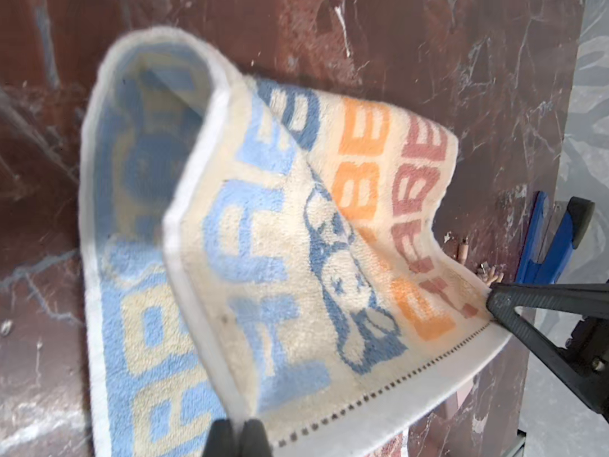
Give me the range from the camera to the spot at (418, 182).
I'd estimate 281 mm.

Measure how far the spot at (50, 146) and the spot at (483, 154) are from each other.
About 413 mm.

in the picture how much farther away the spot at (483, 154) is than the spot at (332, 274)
The spot at (483, 154) is farther by 241 mm.

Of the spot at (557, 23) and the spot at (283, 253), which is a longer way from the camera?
The more distant is the spot at (557, 23).

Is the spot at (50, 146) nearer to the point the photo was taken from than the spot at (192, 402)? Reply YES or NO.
YES.

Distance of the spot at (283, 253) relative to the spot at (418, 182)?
Close to 145 mm.

